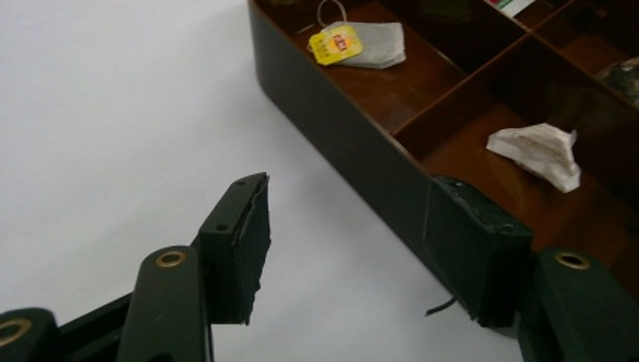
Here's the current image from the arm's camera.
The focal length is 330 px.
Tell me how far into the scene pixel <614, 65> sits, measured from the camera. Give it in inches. 8.7in
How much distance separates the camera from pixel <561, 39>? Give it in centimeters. 25.2cm
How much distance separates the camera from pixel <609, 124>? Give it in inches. 7.1in
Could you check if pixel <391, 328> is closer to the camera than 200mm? yes
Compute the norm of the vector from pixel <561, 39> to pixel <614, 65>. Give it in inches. 1.8in
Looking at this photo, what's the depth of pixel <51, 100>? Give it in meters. 0.196m
